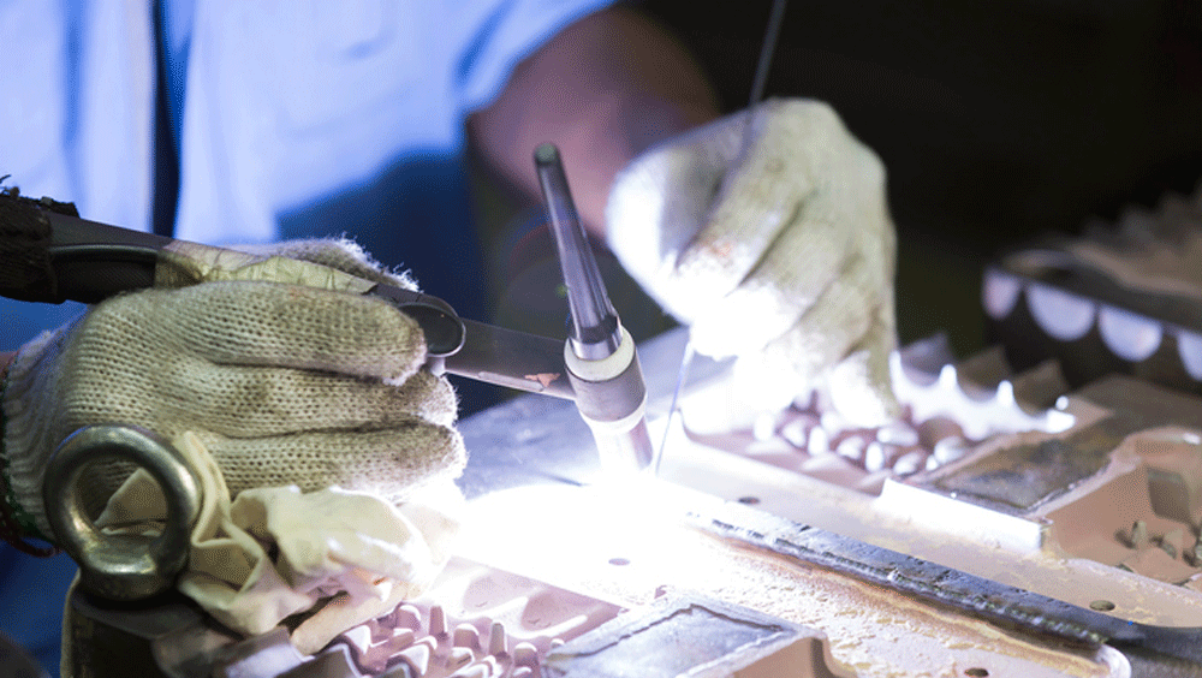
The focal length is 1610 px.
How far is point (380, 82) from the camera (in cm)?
100.0
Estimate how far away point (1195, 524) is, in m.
0.80
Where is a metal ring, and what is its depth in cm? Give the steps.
Location: (122, 551)
Endpoints: (95, 426), (147, 596)
Apparent span = sqrt((147 - 95)^2 + (596 - 426)^2) = 178 px
Real span: about 6.9 cm
Depth = focal length * real span / apparent span = 1610 * 6.9 / 178 = 62.4 cm
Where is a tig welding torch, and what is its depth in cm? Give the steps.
Location: (596, 335)
Endpoints: (546, 143), (632, 470)
Apparent span = sqrt((632 - 546)^2 + (470 - 143)^2) = 338 px
Real span: about 14.4 cm
Depth = focal length * real span / apparent span = 1610 * 14.4 / 338 = 68.6 cm
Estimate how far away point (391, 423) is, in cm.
69.2
